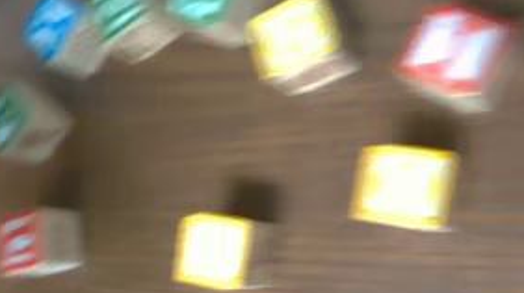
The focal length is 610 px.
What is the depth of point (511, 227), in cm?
24.4
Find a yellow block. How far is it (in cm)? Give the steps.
Pixel: (214, 234)
Edge pixels: (208, 285), (217, 216)
Span in pixels = sqrt((217 - 208)^2 + (285 - 216)^2) = 70 px
Actual span: about 3.1 cm
Depth = focal length * actual span / span in pixels = 610 * 3.1 / 70 = 27.0 cm
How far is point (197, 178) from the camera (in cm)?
30.7
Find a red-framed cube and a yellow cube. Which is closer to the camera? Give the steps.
Red-framed cube: pixel (39, 234), depth: about 30.8 cm
Yellow cube: pixel (404, 188), depth: about 23.2 cm
Depths: 23.2 < 30.8
Answer: yellow cube
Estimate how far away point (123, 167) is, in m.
0.327
